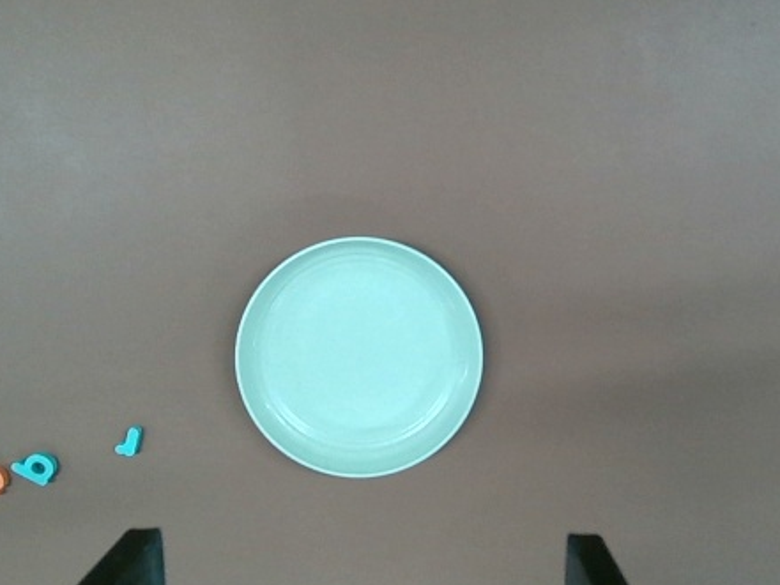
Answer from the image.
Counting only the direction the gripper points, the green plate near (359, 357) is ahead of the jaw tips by 40.6 centimeters.
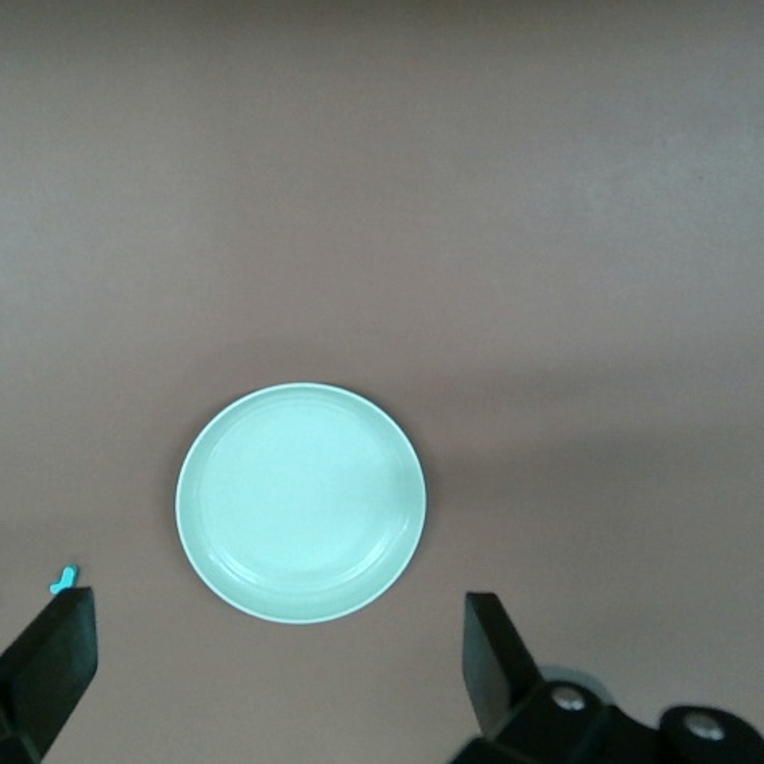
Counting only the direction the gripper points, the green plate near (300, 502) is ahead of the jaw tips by 34.7 centimeters.
